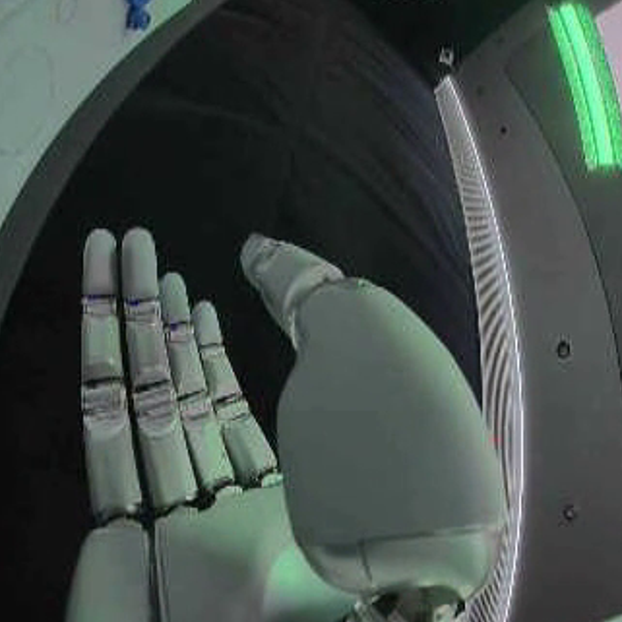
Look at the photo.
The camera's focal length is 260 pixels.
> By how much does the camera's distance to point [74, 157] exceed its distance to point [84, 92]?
3.5 centimeters.
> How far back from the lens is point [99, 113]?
20.0 centimeters.
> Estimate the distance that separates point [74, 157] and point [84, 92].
6.3 centimeters.
